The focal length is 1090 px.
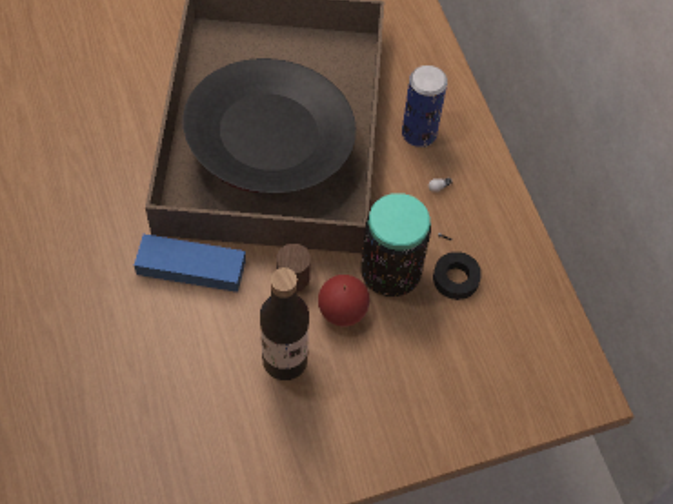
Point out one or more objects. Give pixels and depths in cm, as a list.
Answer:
- jar (395, 244): 137.8 cm
- block (190, 262): 148.6 cm
- plate (270, 126): 155.7 cm
- can (424, 106): 153.2 cm

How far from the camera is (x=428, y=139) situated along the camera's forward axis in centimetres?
160.5

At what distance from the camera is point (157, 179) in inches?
59.62

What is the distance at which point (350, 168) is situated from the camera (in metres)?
1.599

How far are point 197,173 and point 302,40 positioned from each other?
0.956 ft

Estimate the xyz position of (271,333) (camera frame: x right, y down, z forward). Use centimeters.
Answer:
(-7.8, 9.8, 131.9)

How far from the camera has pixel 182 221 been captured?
4.902 ft

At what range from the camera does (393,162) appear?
161.0 centimetres

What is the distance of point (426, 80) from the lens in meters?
1.517

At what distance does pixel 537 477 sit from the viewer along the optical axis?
2.084 meters

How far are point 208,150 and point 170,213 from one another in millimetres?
105

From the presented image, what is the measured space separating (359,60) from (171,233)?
16.31 inches

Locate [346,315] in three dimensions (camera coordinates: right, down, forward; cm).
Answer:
(1.3, 8.3, 143.4)

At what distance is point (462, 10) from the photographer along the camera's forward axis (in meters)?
2.224
